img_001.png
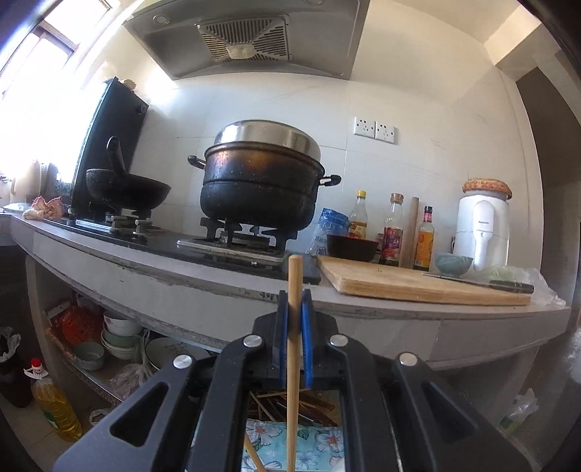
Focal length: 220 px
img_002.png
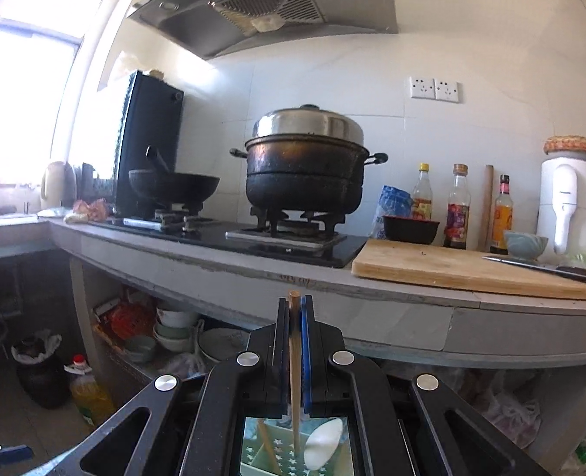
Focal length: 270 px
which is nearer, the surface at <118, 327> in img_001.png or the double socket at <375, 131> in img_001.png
the surface at <118, 327> in img_001.png
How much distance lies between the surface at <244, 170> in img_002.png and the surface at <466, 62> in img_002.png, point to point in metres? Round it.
about 0.91 meters
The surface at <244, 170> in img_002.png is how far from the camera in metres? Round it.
about 0.97 meters
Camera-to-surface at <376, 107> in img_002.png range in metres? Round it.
about 0.77 meters
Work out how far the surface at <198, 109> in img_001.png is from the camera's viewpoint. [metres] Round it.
about 0.78 meters
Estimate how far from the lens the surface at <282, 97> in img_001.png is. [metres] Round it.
about 0.76 meters
